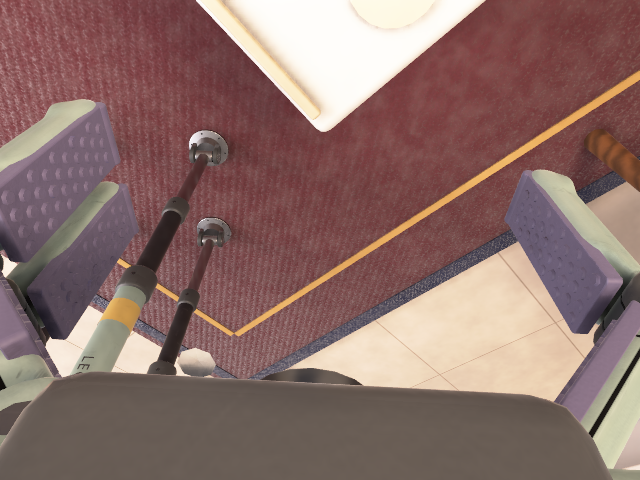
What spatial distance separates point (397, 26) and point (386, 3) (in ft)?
0.086

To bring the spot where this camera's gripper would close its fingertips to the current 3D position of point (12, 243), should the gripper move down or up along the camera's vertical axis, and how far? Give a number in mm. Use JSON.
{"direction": "down", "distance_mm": 18}

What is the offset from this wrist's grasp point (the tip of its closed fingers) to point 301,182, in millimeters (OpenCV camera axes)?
(-47, -130, 953)

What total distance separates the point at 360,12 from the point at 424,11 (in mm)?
68

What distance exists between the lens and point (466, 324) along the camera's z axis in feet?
4.680

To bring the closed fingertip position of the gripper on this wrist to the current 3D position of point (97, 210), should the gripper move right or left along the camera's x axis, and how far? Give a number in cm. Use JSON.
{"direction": "left", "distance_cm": 6.3}

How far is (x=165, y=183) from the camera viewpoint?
43.04 inches

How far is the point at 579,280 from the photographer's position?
0.098 meters

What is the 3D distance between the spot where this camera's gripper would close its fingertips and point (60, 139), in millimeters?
69

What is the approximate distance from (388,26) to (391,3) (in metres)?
0.022

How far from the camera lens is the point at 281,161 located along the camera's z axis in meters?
1.049

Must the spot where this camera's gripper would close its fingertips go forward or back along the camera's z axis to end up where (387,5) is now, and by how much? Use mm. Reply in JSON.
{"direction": "forward", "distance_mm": 315}

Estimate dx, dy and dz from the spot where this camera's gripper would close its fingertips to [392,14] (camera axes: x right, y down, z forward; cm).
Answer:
(7.8, -22.3, 32.0)

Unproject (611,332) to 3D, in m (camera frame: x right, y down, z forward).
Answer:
(0.054, 0.017, 0.078)

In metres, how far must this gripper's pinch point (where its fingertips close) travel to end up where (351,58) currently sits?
0.404

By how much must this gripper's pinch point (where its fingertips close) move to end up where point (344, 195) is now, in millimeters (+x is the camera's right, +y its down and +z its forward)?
(64, -99, 975)

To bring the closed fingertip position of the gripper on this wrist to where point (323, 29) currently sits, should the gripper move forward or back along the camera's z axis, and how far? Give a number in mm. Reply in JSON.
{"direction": "forward", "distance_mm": 336}

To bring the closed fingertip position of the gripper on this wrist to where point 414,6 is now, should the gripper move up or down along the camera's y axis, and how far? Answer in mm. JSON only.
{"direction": "up", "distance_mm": 229}

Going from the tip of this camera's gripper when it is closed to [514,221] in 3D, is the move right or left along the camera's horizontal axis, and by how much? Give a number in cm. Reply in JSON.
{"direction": "right", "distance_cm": 6.0}

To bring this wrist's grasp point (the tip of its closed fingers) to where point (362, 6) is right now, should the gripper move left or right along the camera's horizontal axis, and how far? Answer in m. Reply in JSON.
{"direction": "right", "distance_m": 0.045}
